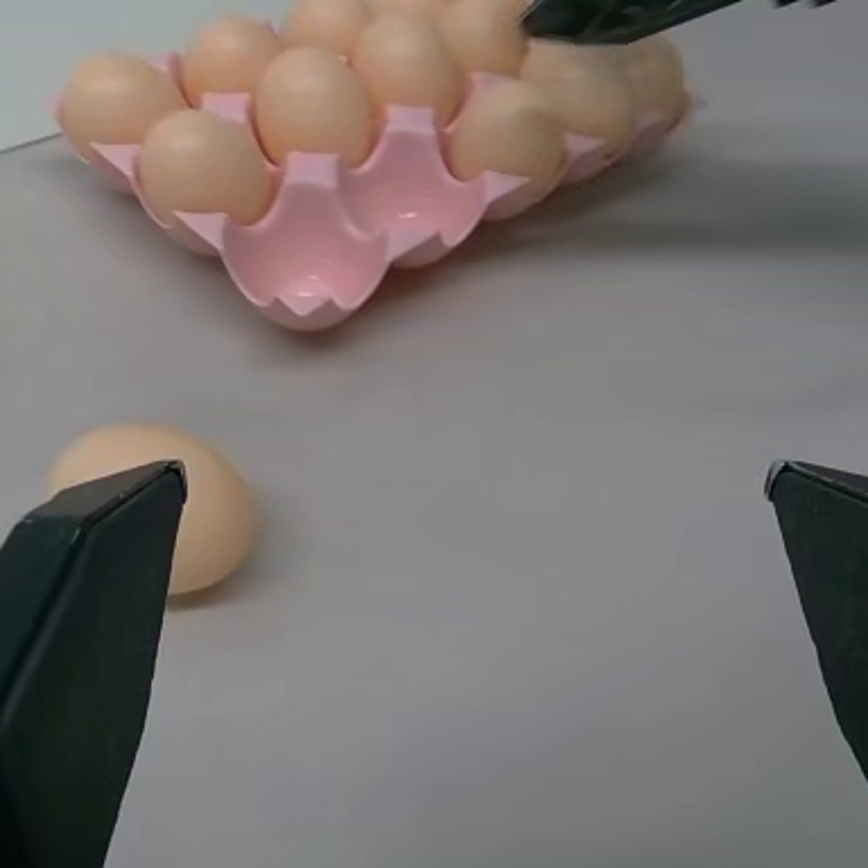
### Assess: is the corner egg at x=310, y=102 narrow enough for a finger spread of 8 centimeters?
Yes.

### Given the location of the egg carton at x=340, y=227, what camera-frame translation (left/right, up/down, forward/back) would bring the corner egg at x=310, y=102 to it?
Right 1.0 centimeters / down 4.2 centimeters / back 0.3 centimeters.

